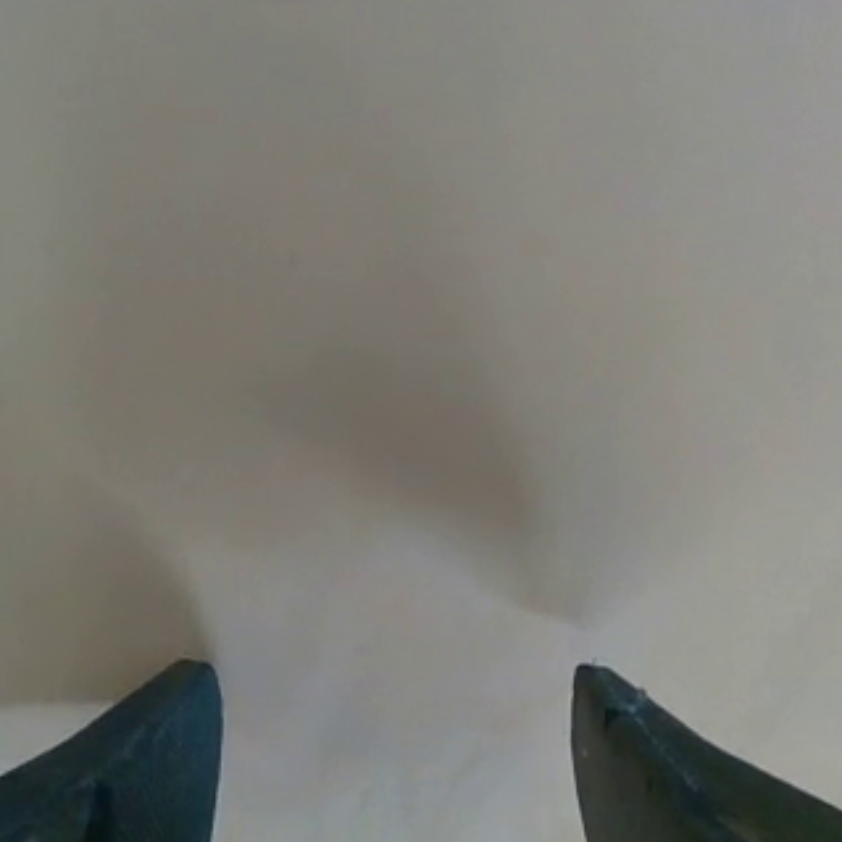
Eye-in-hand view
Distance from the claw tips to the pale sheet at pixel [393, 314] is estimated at 5.2 centimetres.
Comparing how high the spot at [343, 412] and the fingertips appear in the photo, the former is higher.
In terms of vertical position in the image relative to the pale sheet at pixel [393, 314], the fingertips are further down.
